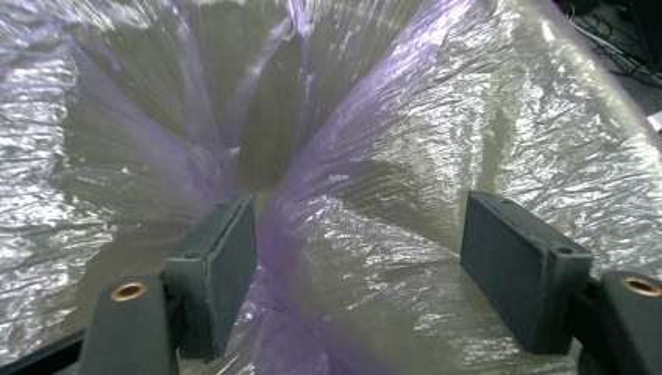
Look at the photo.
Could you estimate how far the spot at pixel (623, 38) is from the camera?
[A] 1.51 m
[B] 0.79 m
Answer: [A]
